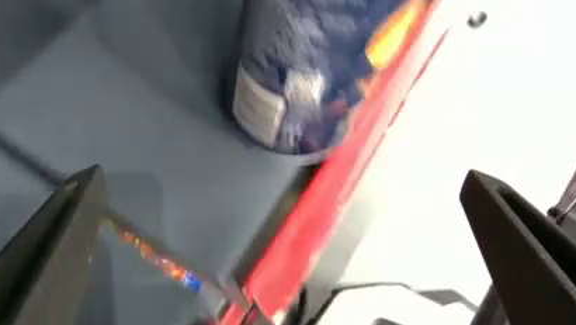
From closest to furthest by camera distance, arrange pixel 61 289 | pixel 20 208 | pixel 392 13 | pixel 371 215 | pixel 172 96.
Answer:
pixel 61 289
pixel 392 13
pixel 20 208
pixel 172 96
pixel 371 215

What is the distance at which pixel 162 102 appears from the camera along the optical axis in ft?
0.714

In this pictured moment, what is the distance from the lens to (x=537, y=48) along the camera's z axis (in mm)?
1698

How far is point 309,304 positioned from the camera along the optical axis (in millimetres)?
1097

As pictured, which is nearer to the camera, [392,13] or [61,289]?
[61,289]

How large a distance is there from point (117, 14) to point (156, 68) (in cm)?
3.8

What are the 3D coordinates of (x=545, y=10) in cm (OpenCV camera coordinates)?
(90.1, -52.8, 175.0)

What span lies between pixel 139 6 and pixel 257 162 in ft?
0.349

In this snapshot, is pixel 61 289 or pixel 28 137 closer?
pixel 61 289

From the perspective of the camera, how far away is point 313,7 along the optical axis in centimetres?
14.8

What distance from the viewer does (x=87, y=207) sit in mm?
106

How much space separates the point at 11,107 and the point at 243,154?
0.107m

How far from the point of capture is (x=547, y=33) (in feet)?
5.658

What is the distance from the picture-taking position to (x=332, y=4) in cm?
14.6

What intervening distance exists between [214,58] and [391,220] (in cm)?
110.9

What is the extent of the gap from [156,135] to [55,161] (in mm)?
45

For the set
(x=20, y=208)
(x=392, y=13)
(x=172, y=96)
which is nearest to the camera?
(x=392, y=13)

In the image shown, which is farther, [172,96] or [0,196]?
[172,96]

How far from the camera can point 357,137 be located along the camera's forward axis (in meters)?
0.237

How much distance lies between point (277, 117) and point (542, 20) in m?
1.848

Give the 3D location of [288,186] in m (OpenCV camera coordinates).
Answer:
(0.000, 0.011, 0.210)

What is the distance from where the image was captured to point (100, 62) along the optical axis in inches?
8.68

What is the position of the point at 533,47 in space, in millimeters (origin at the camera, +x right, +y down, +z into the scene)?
(838, -391, 1698)
